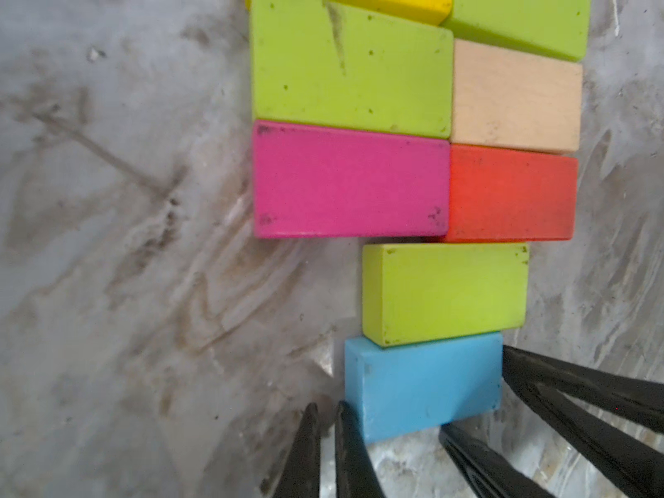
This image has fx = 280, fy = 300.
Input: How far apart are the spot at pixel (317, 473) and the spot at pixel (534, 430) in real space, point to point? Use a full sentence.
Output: Between the spot at pixel (317, 473) and the spot at pixel (534, 430), the distance is 120 mm.
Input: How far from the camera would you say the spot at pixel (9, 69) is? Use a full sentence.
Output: The spot at pixel (9, 69) sits 67 mm from the camera.
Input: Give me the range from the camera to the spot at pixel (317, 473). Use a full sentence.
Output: The depth of the spot at pixel (317, 473) is 70 mm.
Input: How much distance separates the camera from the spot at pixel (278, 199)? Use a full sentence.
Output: In this image, the depth of the spot at pixel (278, 199) is roughly 73 mm.
